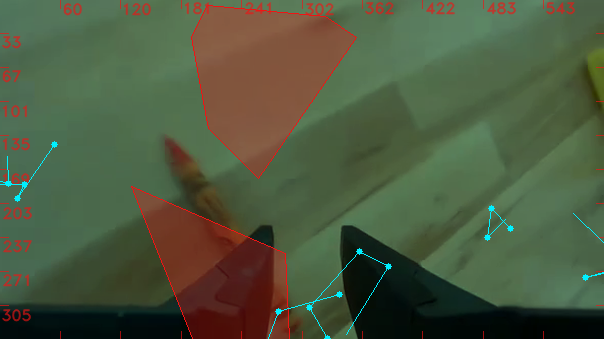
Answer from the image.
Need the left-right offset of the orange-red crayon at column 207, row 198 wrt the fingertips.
Left by 0.039 meters.
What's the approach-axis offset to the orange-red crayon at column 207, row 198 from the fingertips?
0.024 meters.
